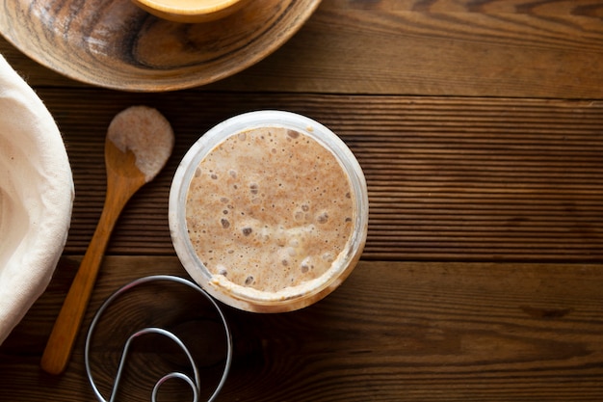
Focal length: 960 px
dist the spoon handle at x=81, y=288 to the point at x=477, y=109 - 24.9 cm
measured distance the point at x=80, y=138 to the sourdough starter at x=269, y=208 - 12.4 cm
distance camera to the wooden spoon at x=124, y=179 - 53.8 cm
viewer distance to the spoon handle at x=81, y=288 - 53.4 cm
